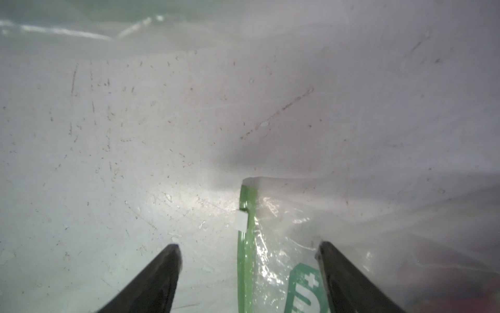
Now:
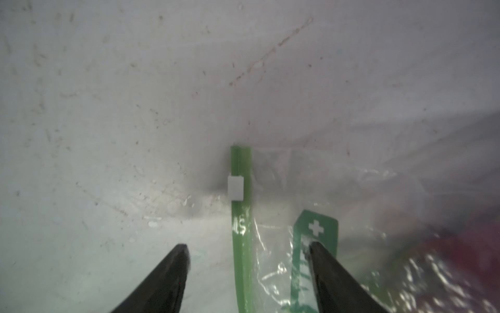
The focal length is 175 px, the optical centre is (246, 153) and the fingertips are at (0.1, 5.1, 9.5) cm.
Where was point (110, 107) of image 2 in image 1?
[151, 150]
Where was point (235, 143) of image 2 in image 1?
[243, 184]
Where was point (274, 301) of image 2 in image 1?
out of view
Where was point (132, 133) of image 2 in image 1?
[165, 169]
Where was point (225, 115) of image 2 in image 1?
[236, 162]
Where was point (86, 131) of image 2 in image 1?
[134, 165]
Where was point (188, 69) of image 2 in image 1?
[209, 125]
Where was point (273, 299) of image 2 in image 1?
out of view
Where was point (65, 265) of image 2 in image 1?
[112, 260]
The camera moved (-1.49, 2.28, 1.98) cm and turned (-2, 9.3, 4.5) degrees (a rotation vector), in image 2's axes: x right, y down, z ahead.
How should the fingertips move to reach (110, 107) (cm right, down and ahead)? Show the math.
Same point in image 1: (151, 150)
Lens distortion: small
Corrected for the turn = (151, 150) rotated by (2, -9.3, -4.5) degrees = (110, 153)
Shift in y = 153 - 107 = 46 px
Pixels from centre = 153 - 153 = 0 px
Depth = (focal length * move down - pixels from centre * move ahead) / shift = (175 * 2.28 - 0 * 1.98) / 46 = (399 - 0) / 46 = 399 / 46 = 8.7 cm
Right of the camera ~ -6.8 cm
Down from the camera ~ -2.1 cm
From the fingertips = (right, down, depth) - fingertips = (-6.8, -2.1, 8.7) - (0.1, 5.1, 9.5) = (-6.9, -7.2, -0.8) cm
Would closing now pinch that exact spot? no
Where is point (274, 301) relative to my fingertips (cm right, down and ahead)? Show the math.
Same point in image 1: out of view, so can't triangulate
Depth ~ 14.5 cm
Right of the camera ~ 2.3 cm
Down from the camera ~ 11.4 cm
From the fingertips = (right, down, depth) - fingertips = (2.3, 11.4, 14.5) - (0.1, 5.1, 9.5) = (2.2, 6.3, 5.0) cm
Would closing now pinch that exact spot? no
